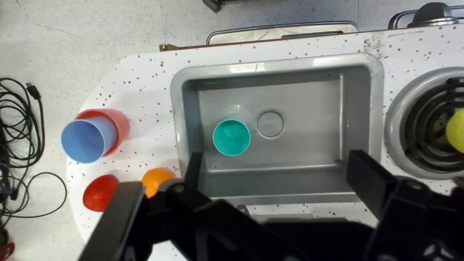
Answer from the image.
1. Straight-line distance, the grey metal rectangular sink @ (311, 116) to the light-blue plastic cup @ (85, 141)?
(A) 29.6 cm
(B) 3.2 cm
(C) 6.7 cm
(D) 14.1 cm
A
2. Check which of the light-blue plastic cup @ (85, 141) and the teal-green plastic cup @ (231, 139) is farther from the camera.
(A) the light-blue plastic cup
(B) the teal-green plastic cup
B
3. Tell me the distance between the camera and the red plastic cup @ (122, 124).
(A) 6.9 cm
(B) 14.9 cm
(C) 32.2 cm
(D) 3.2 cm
C
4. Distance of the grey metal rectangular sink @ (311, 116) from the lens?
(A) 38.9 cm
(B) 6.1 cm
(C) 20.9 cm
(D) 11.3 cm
A
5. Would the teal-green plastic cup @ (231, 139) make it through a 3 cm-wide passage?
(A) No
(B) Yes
A
